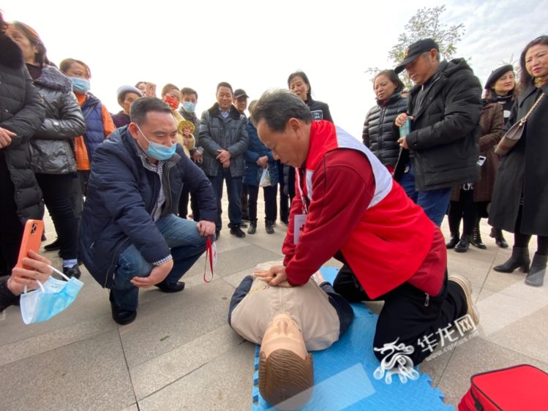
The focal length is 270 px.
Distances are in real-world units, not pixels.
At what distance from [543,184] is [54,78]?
13.1 ft

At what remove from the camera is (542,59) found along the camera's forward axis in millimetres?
2025

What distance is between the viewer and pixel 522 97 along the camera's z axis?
2.32m

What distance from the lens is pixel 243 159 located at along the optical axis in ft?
11.9

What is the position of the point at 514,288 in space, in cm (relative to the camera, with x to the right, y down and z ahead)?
(190, 66, 210)

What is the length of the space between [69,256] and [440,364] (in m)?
2.85

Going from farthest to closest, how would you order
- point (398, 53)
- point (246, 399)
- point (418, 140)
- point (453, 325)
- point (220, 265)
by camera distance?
1. point (398, 53)
2. point (220, 265)
3. point (418, 140)
4. point (453, 325)
5. point (246, 399)

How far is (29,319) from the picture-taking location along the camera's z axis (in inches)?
41.2

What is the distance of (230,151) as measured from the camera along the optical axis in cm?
341

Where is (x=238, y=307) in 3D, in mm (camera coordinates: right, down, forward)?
(-206, 584, 1528)

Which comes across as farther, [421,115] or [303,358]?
[421,115]

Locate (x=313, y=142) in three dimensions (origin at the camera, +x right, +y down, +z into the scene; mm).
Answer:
(197, -317, 1334)

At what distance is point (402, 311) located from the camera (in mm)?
1336

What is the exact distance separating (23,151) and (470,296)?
3094 mm

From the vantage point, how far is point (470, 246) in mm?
3119

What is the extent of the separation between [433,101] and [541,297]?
1.66 metres

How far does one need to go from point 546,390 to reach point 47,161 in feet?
10.3

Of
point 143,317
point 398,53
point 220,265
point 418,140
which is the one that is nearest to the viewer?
point 143,317

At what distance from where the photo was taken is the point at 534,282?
7.01 feet

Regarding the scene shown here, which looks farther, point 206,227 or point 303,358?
point 206,227

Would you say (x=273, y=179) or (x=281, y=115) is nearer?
(x=281, y=115)

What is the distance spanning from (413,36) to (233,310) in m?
12.8

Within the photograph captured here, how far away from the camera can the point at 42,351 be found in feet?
4.82
